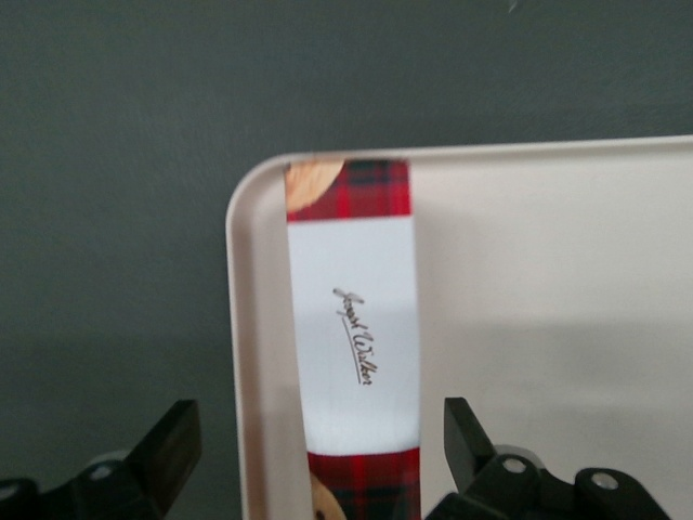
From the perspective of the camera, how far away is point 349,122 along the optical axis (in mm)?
209

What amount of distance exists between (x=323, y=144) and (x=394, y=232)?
10.8 centimetres

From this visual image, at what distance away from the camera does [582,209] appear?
205 mm

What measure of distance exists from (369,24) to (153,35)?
0.109 m

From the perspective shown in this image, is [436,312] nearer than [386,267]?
No

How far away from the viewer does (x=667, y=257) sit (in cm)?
20.4

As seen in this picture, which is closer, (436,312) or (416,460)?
(416,460)

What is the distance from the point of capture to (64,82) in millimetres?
214

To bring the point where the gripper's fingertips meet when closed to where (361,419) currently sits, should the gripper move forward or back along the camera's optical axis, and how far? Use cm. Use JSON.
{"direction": "back", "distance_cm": 4.0}

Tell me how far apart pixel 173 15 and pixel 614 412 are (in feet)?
0.977

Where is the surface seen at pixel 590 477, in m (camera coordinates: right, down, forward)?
(0.056, 0.049, 0.097)

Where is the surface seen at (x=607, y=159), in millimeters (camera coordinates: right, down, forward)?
(125, -51, 203)

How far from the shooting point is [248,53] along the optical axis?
209mm

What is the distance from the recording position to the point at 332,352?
0.401ft

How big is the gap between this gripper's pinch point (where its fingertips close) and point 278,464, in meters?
0.080

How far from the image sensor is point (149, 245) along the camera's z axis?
0.217m

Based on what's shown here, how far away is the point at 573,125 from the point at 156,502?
22.9 cm

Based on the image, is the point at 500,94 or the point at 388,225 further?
the point at 500,94

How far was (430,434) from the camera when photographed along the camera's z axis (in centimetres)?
21.5

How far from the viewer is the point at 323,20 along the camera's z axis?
8.11 inches

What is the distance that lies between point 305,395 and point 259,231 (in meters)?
0.109

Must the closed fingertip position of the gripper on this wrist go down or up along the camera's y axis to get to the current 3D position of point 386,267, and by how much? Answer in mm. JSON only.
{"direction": "up", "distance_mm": 52}

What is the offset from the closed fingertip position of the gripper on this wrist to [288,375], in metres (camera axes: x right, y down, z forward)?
(-0.019, 0.004, 0.053)

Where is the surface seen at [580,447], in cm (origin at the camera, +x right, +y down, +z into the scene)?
(11.7, 9.3, 21.2)

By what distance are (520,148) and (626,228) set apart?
0.065m
